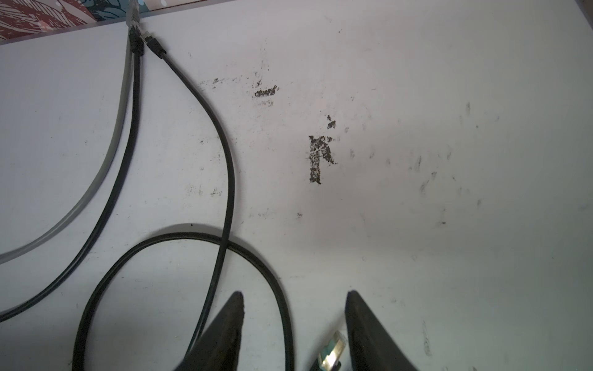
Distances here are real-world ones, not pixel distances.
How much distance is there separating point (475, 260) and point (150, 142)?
325 millimetres

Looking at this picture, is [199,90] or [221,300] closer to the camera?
[221,300]

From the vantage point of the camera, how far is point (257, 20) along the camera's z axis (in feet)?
0.853

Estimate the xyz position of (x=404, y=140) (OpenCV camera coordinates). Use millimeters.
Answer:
(104, -37, 197)

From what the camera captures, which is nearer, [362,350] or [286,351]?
[362,350]

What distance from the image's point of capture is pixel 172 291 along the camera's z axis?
184 mm

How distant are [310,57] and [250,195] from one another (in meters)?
0.159

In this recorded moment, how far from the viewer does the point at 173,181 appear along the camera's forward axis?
8.38 inches

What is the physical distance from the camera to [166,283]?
0.186m

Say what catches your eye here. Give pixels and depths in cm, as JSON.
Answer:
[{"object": "metal-tipped plug", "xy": [331, 353], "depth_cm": 14.8}]

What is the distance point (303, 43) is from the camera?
242mm

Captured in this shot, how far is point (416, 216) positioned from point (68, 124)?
39.3 cm

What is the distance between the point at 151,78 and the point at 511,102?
0.386 metres

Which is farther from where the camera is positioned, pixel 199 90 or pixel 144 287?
pixel 199 90

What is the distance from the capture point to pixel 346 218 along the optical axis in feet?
0.605

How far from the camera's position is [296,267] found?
0.584 feet

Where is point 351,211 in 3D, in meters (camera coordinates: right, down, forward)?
(0.050, 0.024, 0.186)

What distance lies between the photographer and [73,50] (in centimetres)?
28.1
